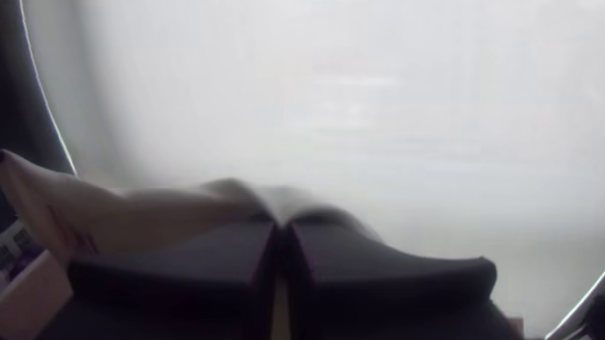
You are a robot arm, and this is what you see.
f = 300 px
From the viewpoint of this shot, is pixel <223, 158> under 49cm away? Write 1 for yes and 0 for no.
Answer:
0
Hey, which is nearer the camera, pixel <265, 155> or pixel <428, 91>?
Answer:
Pixel <428, 91>
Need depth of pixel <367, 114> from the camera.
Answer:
Approx. 46.5cm
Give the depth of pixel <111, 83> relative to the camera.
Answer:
Approx. 63.8cm
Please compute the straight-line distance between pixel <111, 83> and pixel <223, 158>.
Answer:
Approx. 37.0cm
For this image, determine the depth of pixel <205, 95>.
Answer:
Approx. 55.3cm
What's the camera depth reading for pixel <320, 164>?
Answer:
Approx. 55.0cm
